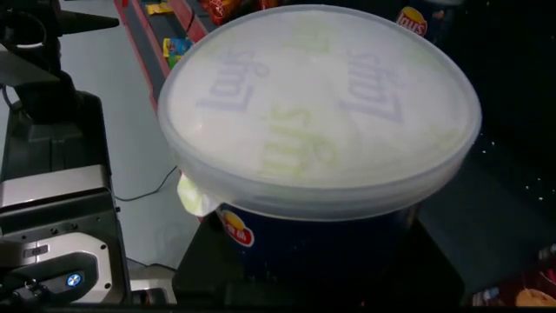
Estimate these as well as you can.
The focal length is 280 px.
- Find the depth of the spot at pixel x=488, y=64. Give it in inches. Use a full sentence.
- Measured from the camera, the spot at pixel x=488, y=64 is 16.2 inches away.
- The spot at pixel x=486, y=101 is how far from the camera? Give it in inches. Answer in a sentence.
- The distance between the camera and the spot at pixel x=486, y=101 comes out to 16.9 inches.
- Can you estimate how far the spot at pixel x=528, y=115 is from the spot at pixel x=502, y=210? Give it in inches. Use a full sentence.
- The 3D distance between the spot at pixel x=502, y=210 and the spot at pixel x=528, y=115 comes to 5.5 inches.
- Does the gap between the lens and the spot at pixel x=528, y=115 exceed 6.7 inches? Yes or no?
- yes
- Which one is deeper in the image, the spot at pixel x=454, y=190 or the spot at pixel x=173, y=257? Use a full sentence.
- Between the spot at pixel x=173, y=257 and the spot at pixel x=454, y=190, the greater distance from the camera belongs to the spot at pixel x=173, y=257.
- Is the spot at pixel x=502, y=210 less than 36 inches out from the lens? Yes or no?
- yes
